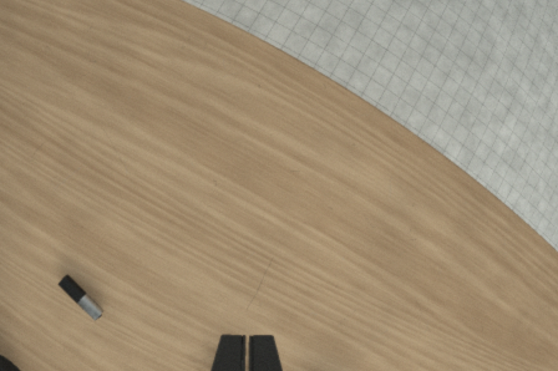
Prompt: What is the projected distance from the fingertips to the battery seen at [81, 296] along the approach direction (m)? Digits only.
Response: 0.197

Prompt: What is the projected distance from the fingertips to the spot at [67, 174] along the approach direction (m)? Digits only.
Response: 0.209

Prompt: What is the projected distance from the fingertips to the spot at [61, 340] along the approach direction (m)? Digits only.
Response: 0.209

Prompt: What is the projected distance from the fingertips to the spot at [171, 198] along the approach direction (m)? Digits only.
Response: 0.210

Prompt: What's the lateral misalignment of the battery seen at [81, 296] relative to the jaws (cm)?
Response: left 15.8

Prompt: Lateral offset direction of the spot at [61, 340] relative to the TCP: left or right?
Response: left

